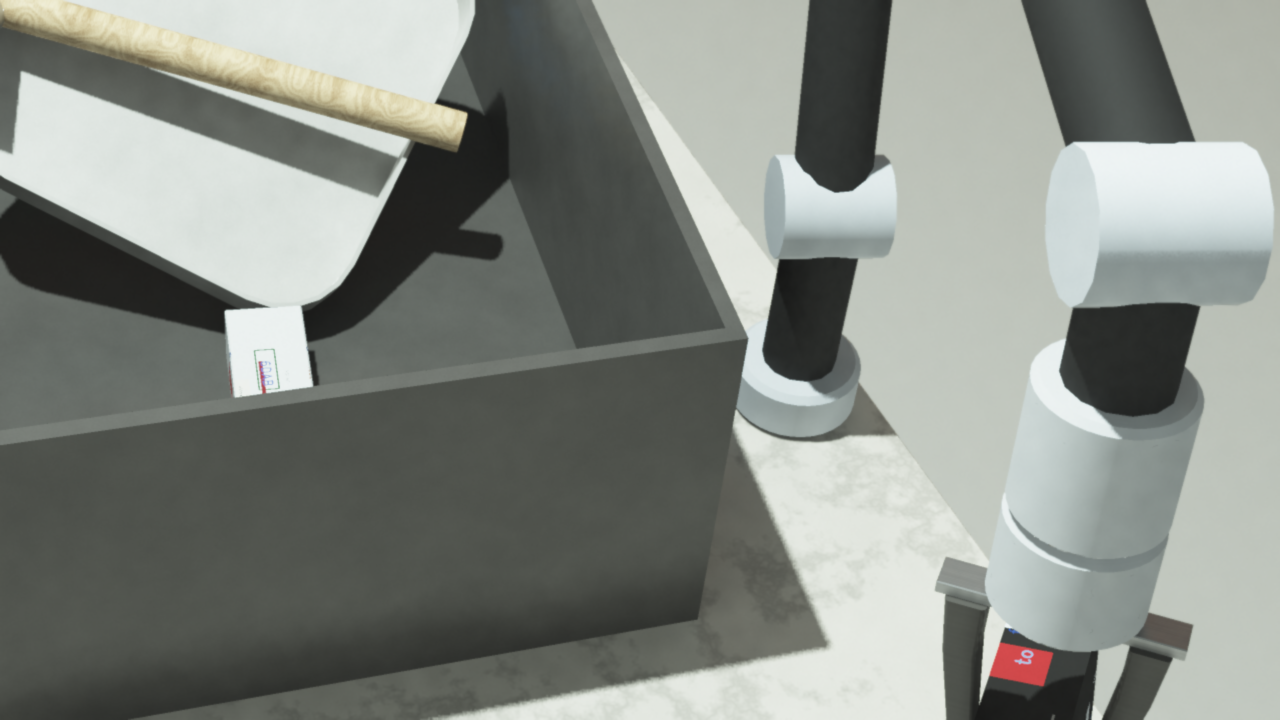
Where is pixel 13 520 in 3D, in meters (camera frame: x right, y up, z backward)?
(-0.294, -0.075, -1.120)

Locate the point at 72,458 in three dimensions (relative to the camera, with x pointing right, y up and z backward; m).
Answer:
(-0.262, -0.045, -1.103)

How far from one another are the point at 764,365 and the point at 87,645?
0.447 metres

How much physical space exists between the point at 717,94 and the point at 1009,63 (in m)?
0.427

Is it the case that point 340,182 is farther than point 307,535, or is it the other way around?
point 340,182

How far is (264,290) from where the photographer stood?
57.71 inches

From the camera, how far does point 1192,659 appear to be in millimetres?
2575

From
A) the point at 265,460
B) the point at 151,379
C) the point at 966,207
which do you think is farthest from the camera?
the point at 966,207

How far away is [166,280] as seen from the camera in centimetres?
148.3

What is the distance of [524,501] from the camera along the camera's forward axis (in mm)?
1220

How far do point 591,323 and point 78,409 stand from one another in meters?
0.306

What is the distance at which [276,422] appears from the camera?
1126 millimetres

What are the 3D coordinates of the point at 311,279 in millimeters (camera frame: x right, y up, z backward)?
(-203, 50, -1475)

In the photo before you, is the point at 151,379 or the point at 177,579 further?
the point at 151,379

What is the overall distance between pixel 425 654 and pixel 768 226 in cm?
31.4

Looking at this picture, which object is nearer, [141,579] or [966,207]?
[141,579]

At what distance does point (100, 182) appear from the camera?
4.748 ft

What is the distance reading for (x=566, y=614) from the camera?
129.7 cm

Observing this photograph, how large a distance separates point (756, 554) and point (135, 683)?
0.361 meters

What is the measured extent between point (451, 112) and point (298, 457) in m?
0.366

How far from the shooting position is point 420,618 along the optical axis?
1.262 m

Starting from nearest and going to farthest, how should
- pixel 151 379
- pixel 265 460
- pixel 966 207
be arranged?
pixel 265 460 < pixel 151 379 < pixel 966 207

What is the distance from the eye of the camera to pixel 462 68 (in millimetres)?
1662
